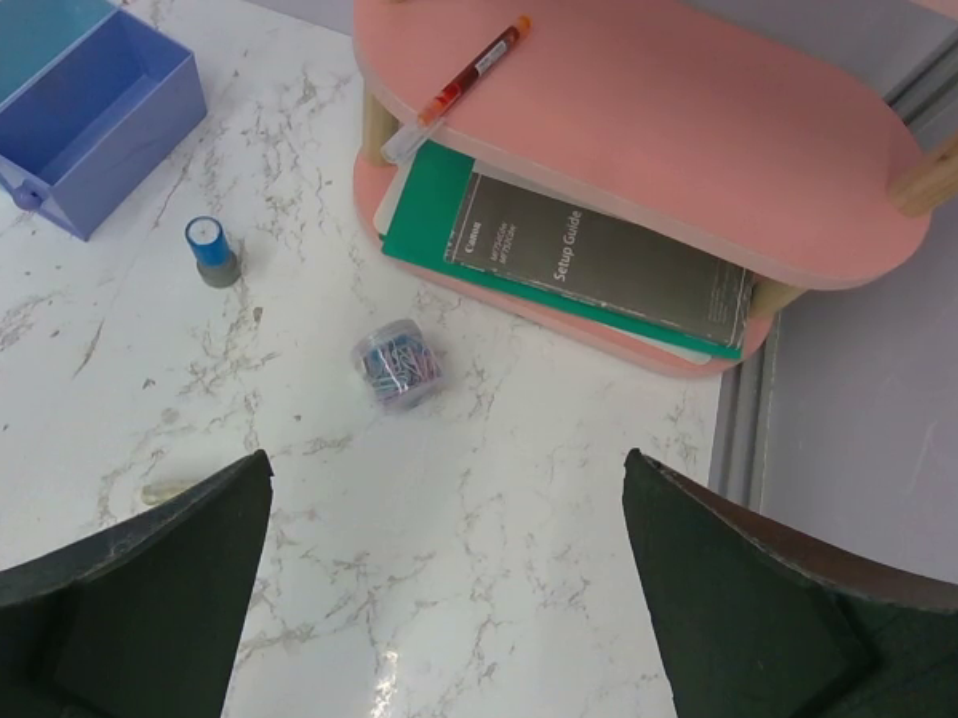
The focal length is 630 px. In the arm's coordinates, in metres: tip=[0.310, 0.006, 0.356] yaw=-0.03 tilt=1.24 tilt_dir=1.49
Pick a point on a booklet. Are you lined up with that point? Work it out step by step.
Booklet: pixel (598, 264)
Going straight down, the gripper lands at: (381, 576)
Offset right in the picture ≈ 0.171 m
Offset up in the picture ≈ 0.249 m
Picture right, in the arm's axes = (cos(yaw), sin(yaw)) = (cos(-0.03), sin(-0.03)) = (1.000, -0.030)
Picture up, in the arm's axes = (-sin(yaw), cos(yaw)) = (0.030, 1.000)
Move = offset right × picture right + offset up × picture up = 0.171 × (1.000, -0.030) + 0.249 × (0.030, 1.000) = (0.178, 0.244) m
New position = tip + move = (0.310, 0.006) + (0.178, 0.244) = (0.488, 0.250) m
Distance to move = √(0.178² + 0.244²) = 0.302 m
Lined up (within 0.02 m)? 0.302 ≥ 0.02, so no
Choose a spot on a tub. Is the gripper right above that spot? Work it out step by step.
Tub: pixel (399, 362)
Going straight down, the gripper lands at: (381, 576)
Offset right in the picture ≈ 0.005 m
Offset up in the picture ≈ 0.151 m
Picture right, in the arm's axes = (cos(yaw), sin(yaw)) = (cos(-0.03), sin(-0.03)) = (1.000, -0.030)
Picture up, in the arm's axes = (-sin(yaw), cos(yaw)) = (0.030, 1.000)
Move = offset right × picture right + offset up × picture up = 0.005 × (1.000, -0.030) + 0.151 × (0.030, 1.000) = (0.010, 0.151) m
New position = tip + move = (0.310, 0.006) + (0.010, 0.151) = (0.320, 0.157) m
Distance to move = √(0.010² + 0.151²) = 0.151 m
Lined up (within 0.02 m)? 0.151 ≥ 0.02, so no
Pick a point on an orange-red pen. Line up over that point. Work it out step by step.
Orange-red pen: pixel (472, 71)
Going straight down, the gripper lands at: (381, 576)
Offset right in the picture ≈ 0.035 m
Offset up in the picture ≈ 0.276 m
Picture right, in the arm's axes = (cos(yaw), sin(yaw)) = (cos(-0.03), sin(-0.03)) = (1.000, -0.030)
Picture up, in the arm's axes = (-sin(yaw), cos(yaw)) = (0.030, 1.000)
Move = offset right × picture right + offset up × picture up = 0.035 × (1.000, -0.030) + 0.276 × (0.030, 1.000) = (0.043, 0.275) m
New position = tip + move = (0.310, 0.006) + (0.043, 0.275) = (0.353, 0.281) m
Distance to move = √(0.043² + 0.275²) = 0.278 m
Lined up before the move (within 0.02 m)? 0.278 ≥ 0.02, so no
